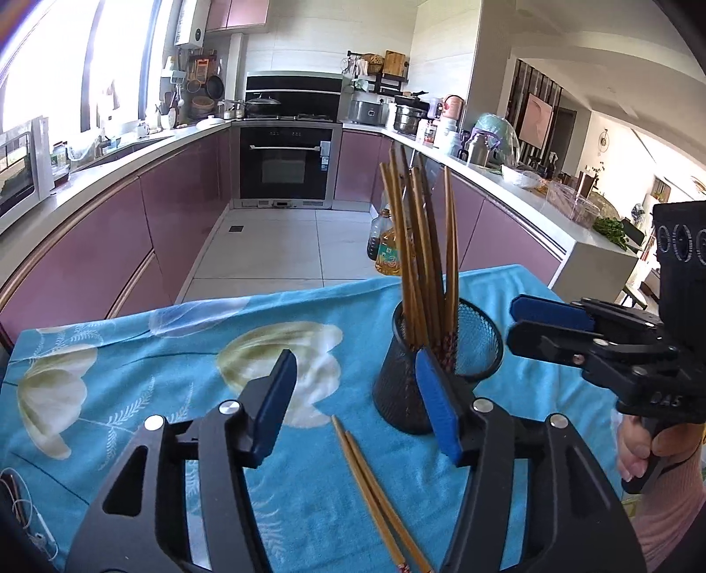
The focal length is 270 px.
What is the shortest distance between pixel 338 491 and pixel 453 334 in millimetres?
157

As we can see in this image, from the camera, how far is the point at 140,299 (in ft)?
2.504

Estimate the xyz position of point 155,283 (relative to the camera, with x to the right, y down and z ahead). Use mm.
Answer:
(-818, -7, 892)

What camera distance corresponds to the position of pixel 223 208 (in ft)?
6.575

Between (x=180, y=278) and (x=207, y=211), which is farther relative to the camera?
(x=207, y=211)

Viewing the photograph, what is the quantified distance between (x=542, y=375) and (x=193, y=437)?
1.190ft

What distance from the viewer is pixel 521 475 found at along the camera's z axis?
0.557 feet

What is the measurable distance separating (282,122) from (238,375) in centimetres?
215.6

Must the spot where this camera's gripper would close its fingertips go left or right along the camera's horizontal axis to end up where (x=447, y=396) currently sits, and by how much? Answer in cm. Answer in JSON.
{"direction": "right", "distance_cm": 3.2}

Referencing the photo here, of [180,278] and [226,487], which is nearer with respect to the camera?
[226,487]

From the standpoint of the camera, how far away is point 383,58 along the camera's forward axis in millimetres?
1956

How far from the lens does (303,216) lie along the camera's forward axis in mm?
2227

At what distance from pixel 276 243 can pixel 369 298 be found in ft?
5.317

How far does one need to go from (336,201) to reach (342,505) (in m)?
2.380

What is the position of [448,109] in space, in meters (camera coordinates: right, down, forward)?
(0.588, -1.103, 1.380)

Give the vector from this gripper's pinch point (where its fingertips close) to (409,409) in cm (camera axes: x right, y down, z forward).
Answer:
(4.3, 6.4, 6.6)

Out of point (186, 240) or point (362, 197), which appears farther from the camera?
point (362, 197)

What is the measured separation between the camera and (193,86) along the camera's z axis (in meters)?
1.614

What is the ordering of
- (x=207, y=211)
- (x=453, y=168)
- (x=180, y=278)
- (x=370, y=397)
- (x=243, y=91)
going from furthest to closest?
(x=243, y=91)
(x=207, y=211)
(x=180, y=278)
(x=453, y=168)
(x=370, y=397)

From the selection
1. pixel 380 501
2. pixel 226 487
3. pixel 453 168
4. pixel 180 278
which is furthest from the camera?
pixel 180 278

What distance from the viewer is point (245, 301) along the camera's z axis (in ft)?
0.966

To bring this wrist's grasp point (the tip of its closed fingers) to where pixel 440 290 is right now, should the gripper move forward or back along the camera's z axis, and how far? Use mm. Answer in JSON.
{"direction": "forward", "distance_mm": 77}

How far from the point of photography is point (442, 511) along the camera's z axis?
153 millimetres

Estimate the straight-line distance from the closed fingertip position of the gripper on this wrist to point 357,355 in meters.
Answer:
0.151

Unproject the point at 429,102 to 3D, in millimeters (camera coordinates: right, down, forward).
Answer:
(537, -1319, 1588)

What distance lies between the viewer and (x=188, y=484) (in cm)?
13.5

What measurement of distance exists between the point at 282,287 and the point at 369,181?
1.333 m
